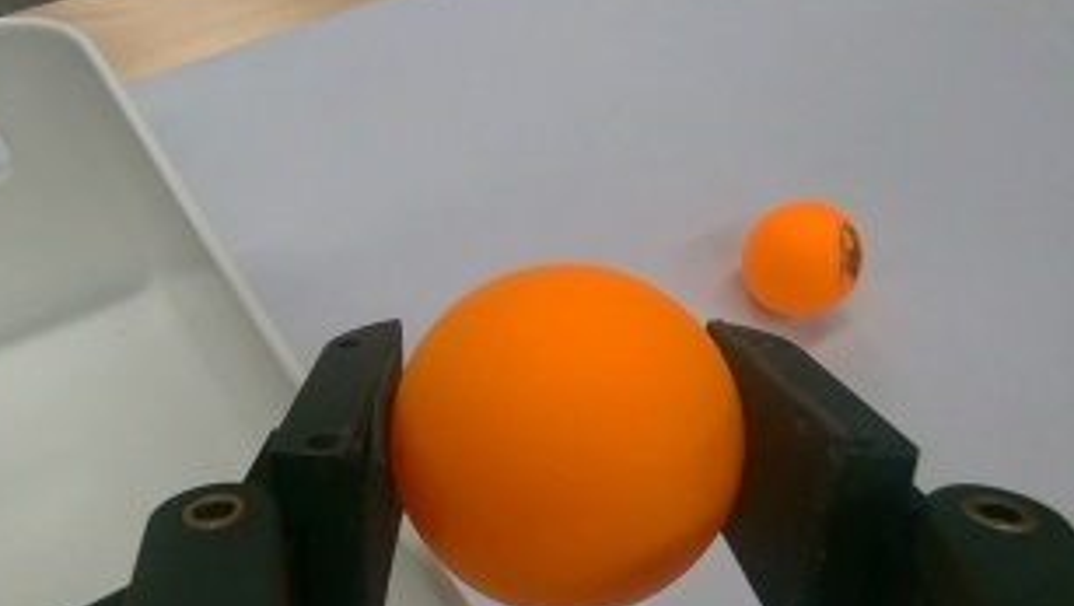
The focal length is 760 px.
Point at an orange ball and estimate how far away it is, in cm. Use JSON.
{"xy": [802, 250], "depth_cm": 25.5}
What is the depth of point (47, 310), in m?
0.246
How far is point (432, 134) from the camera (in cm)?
31.8
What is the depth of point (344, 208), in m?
0.294
